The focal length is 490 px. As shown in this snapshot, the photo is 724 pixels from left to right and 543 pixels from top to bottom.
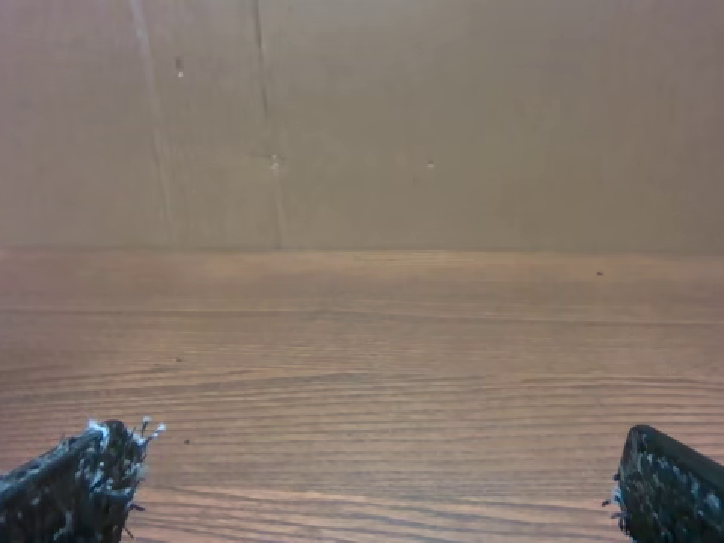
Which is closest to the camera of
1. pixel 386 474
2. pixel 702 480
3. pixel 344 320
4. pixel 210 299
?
pixel 702 480

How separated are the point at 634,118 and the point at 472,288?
0.27 m

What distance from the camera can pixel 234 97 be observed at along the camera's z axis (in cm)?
57.7

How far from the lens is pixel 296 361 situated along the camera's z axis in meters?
0.43

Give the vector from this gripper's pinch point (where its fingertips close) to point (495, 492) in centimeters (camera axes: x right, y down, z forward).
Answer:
(7.8, 10.1, 20.1)

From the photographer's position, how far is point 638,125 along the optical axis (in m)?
0.54

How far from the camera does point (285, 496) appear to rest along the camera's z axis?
0.30 meters

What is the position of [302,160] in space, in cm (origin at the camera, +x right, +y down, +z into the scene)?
(-7.2, -13.5, 60.1)

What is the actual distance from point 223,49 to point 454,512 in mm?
520

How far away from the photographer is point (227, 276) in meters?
0.58

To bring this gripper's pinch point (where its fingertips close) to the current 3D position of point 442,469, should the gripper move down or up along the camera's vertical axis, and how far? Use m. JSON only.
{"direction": "down", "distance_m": 0.094}

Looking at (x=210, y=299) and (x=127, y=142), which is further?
(x=127, y=142)

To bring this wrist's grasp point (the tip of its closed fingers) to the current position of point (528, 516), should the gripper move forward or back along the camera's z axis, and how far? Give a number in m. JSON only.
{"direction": "forward", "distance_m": 0.185}

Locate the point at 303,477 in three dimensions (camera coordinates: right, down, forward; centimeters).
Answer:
(-3.7, 13.2, 31.6)

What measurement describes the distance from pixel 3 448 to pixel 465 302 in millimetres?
400

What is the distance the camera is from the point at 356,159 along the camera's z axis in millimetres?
592

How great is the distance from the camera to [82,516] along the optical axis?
3.17 inches

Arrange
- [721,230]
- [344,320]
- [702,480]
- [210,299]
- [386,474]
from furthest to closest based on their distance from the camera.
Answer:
[721,230] > [210,299] > [344,320] > [386,474] > [702,480]

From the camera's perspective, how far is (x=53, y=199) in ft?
2.16

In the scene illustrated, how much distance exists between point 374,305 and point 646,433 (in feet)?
1.39

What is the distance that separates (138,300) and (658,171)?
61.0 centimetres

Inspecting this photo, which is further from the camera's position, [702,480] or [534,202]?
[534,202]

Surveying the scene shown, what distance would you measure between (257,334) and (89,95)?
373 millimetres

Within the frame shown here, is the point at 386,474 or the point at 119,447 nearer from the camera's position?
the point at 119,447

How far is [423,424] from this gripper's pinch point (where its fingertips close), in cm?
27.1

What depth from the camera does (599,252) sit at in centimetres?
60.1

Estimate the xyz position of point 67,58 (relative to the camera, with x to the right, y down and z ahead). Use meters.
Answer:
(-0.341, -0.248, 0.578)
